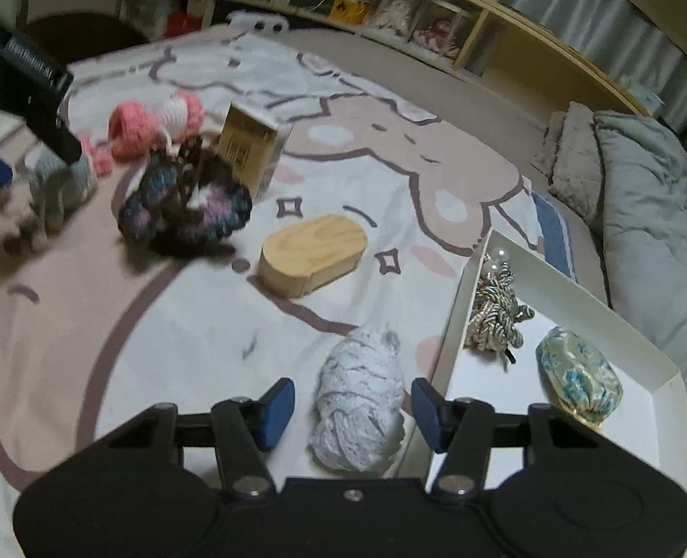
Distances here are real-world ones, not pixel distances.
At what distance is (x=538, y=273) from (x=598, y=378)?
4.64 inches

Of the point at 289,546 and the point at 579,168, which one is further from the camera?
the point at 579,168

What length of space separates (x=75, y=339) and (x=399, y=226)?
0.935 ft

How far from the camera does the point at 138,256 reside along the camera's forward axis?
20.7cm

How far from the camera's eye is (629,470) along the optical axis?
0.04 m

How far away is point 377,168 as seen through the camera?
0.39m

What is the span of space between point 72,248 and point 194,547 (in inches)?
9.24

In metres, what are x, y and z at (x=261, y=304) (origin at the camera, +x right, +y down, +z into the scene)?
(-0.054, 0.017, 0.225)

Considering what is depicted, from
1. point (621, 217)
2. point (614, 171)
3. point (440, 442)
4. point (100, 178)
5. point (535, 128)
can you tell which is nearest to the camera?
point (440, 442)

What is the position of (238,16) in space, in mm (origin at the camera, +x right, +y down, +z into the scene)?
(-355, -876, 877)

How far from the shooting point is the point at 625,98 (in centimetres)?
71.0

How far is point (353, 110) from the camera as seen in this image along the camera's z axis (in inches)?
19.05

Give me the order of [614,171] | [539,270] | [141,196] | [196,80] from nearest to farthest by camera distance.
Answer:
[141,196] < [539,270] < [196,80] < [614,171]

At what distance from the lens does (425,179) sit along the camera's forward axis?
411 mm

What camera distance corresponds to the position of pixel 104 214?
21.6 centimetres

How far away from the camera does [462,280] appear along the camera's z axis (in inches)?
11.91

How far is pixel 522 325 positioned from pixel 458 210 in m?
0.16

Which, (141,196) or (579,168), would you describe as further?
(579,168)

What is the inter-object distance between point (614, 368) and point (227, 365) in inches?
15.51

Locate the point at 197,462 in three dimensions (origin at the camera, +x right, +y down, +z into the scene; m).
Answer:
(-0.074, 0.089, 0.145)

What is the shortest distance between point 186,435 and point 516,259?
1.008 ft

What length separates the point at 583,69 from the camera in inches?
28.89

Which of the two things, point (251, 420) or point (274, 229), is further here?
point (274, 229)
